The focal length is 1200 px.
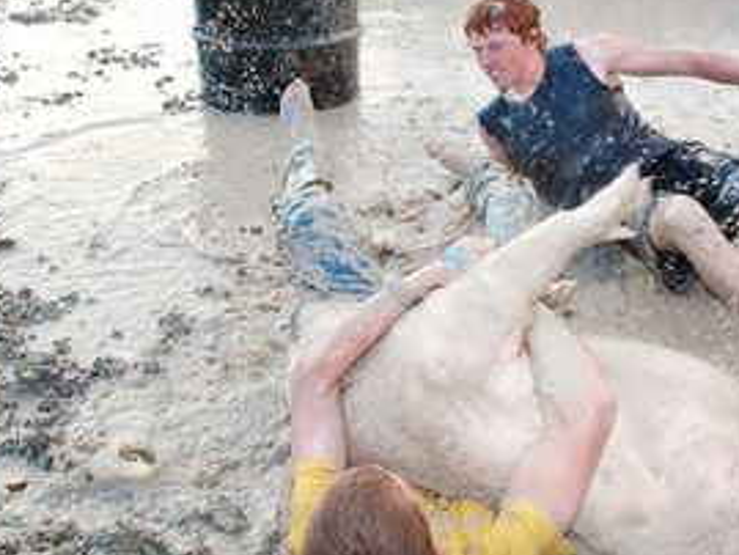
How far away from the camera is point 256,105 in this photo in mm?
6546

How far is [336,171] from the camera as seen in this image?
19.1 feet

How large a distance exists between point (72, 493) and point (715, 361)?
2.07 m

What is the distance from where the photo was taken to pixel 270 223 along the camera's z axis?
527 cm

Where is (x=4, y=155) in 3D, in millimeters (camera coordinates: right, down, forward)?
(-1710, -588, 6036)

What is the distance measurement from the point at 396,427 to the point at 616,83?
199cm

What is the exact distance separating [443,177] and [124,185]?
4.75ft

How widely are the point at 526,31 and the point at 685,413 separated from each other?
1.89 meters

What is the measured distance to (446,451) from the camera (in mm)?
2911

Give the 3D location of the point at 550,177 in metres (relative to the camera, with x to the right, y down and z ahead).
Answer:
(0.68, -0.37, 4.44)

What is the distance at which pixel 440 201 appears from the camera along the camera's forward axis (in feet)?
17.8

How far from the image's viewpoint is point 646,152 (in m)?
4.34

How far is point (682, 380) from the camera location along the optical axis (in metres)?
2.92

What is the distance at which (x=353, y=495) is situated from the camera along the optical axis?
2.50 metres

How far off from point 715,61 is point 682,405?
1.82 meters

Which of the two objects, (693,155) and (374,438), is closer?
(374,438)

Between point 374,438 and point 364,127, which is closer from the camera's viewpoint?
point 374,438

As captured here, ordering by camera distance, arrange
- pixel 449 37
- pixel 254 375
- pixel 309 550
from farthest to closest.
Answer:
pixel 449 37
pixel 254 375
pixel 309 550

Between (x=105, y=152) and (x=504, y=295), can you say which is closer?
(x=504, y=295)

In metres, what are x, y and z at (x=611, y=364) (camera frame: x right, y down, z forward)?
(0.61, 0.22, 3.00)

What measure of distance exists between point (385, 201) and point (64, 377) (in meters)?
1.80

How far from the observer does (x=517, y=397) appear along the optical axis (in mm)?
2872

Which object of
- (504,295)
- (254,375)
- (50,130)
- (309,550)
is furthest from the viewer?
(50,130)
